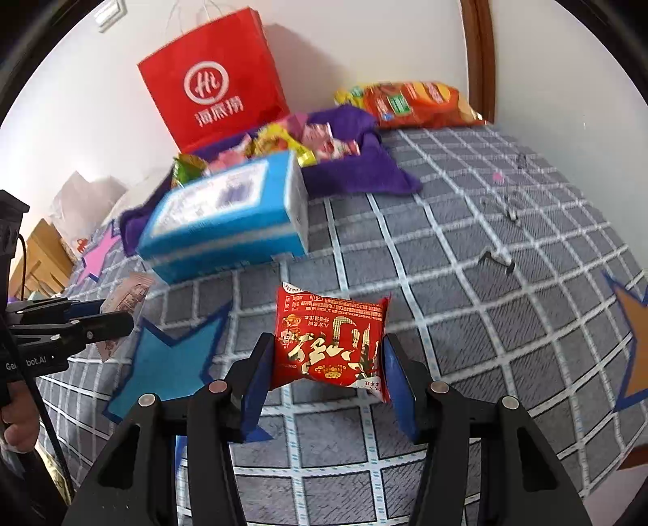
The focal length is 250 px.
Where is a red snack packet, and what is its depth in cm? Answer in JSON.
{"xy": [327, 340], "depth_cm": 10.5}
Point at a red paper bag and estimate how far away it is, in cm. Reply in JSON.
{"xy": [212, 83], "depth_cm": 29.7}
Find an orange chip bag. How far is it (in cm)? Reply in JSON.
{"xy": [399, 104], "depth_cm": 30.5}
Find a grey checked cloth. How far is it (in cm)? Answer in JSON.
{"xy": [343, 463], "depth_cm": 10.4}
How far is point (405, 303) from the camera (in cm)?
15.7
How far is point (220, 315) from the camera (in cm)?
18.0
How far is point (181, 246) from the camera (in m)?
0.179
